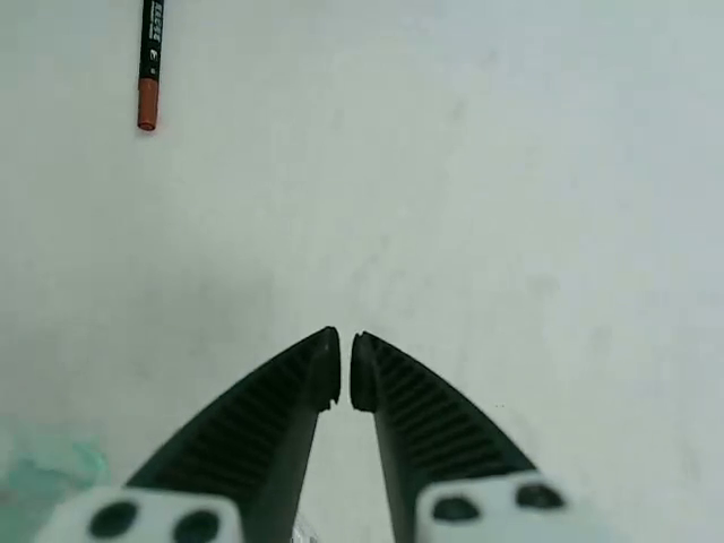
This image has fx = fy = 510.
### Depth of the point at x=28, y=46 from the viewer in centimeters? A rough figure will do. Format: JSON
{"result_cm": 29}

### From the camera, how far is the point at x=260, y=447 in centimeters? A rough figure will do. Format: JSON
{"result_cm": 9}

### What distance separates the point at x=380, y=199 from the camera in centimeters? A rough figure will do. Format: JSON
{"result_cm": 25}

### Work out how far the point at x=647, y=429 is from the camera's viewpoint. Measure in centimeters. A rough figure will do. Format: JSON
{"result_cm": 22}

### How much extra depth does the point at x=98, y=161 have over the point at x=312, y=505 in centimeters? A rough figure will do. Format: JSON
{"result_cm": 5}

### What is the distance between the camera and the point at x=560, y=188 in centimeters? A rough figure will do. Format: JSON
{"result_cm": 25}

